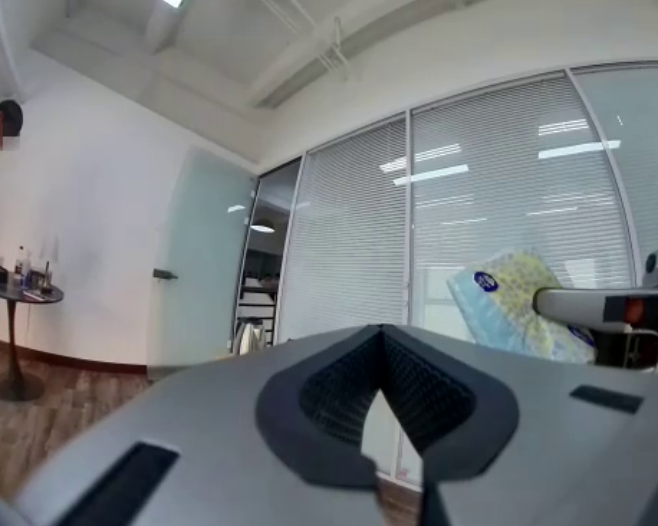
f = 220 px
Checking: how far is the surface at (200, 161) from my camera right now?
210.1 cm.
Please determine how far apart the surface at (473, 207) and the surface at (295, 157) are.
179.9 cm.
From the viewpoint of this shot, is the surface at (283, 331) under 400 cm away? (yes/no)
Yes.
